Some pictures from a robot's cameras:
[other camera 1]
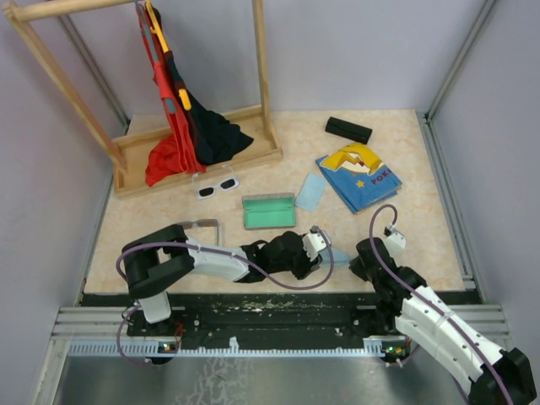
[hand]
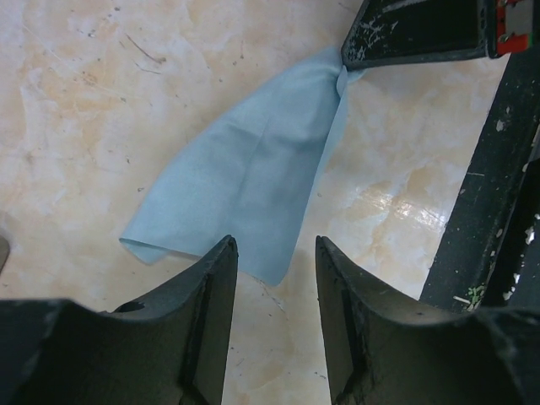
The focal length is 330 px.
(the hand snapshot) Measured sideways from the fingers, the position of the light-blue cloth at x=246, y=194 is 16 millimetres left.
